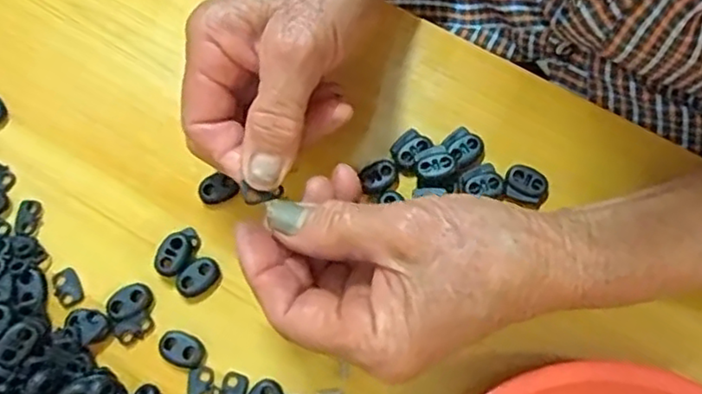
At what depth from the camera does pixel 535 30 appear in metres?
0.349

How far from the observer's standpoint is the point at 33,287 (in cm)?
32.8

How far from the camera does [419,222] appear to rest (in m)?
0.248

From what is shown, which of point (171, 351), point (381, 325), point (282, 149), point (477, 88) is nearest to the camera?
point (381, 325)

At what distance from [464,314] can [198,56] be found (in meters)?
0.151

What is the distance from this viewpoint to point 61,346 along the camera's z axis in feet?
1.022

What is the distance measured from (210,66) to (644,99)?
22.9 cm

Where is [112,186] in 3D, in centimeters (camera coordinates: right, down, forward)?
(-12.5, -0.6, 34.4)

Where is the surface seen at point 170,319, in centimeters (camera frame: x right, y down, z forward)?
(-8.8, 5.9, 32.4)

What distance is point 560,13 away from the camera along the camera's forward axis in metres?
0.336

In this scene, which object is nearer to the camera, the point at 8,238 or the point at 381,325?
the point at 381,325

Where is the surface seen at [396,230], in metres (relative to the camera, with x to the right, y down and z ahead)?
(0.018, 0.012, 0.248)

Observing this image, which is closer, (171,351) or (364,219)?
(364,219)

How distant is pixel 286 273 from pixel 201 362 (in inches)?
3.35

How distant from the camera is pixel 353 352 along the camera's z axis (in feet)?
0.809

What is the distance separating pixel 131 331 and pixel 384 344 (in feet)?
0.478

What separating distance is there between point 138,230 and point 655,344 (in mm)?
262

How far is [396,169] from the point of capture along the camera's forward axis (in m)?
0.332

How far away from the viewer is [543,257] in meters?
0.246

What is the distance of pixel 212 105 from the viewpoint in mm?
281

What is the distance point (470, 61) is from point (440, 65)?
1.7cm

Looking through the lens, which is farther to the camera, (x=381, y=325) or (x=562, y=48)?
(x=562, y=48)

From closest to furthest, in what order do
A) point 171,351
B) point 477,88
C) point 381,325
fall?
point 381,325 < point 171,351 < point 477,88
